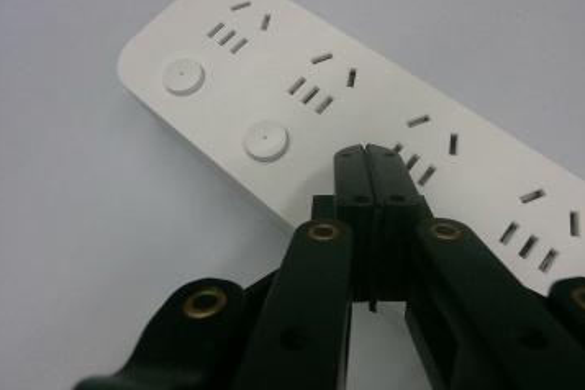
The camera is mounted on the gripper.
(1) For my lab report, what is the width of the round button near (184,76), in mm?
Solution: 14
